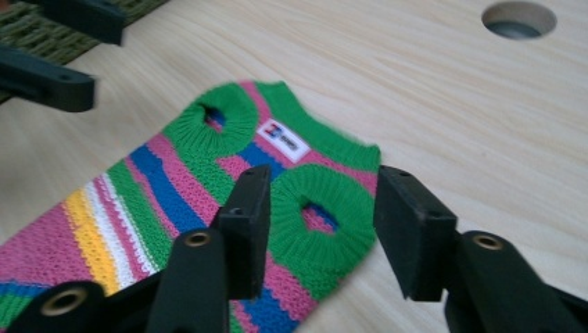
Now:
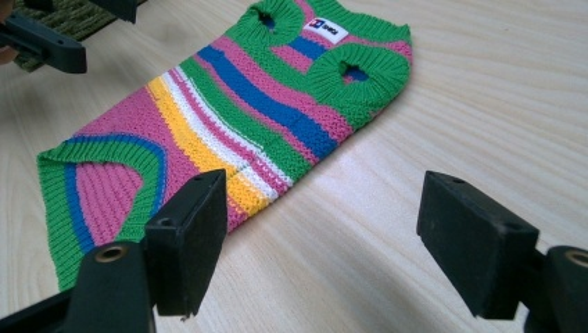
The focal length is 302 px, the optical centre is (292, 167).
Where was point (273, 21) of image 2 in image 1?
[222, 117]
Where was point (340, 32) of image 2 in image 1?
[300, 148]
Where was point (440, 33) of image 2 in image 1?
[414, 153]
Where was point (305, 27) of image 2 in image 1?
[259, 130]
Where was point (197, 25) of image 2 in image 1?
[133, 105]
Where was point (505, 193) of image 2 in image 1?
out of view
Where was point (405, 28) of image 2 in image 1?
[374, 150]
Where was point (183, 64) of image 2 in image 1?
[112, 171]
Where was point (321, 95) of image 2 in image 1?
[278, 247]
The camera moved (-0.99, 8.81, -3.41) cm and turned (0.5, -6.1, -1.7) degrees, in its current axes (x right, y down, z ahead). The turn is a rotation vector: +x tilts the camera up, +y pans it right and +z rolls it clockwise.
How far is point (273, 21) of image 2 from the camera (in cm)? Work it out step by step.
Match in image 1: (222, 117)
Lens distortion: small
Corrected for the turn = (222, 117) rotated by (-0.5, 6.1, 1.7) degrees = (257, 119)
Disparity in y = 119 - 21 = 98 px
Pixels from centre = 119 - 167 = -48 px
Depth = (focal length · move down - pixels from centre · move ahead) / disparity = (302 · 8.81 - (-48) · (-3.41)) / 98 = (2660.62 - 163.68) / 98 = 2496.94 / 98 = 25.5 cm
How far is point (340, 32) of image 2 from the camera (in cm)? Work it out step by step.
Match in image 1: (300, 148)
Lens distortion: small
Corrected for the turn = (300, 148) rotated by (-0.5, 6.1, 1.7) degrees = (333, 151)
Disparity in y = 151 - 32 = 119 px
Pixels from centre = 151 - 167 = -16 px
Depth = (focal length · move down - pixels from centre · move ahead) / disparity = (302 · 8.81 - (-16) · (-3.41)) / 119 = (2660.62 - 54.56) / 119 = 2606.06 / 119 = 21.9 cm
